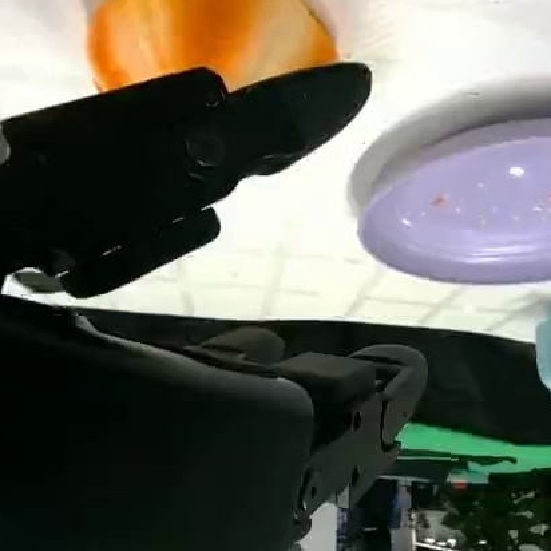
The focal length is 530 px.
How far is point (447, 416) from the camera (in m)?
0.854
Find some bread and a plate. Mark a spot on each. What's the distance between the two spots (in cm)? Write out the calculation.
Bread: pixel (206, 19), depth: about 19.2 cm
Plate: pixel (523, 201), depth: about 32.8 cm
Gap across the image: about 17.5 cm
Depth gap = 32.8 - 19.2 = 13.6 cm
Distance = sqrt(gap across the image^2 + depth gap^2) = sqrt(17.5^2 + 13.6^2) = 22.2 cm
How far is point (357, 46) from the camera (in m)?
0.220
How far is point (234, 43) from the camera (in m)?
0.198
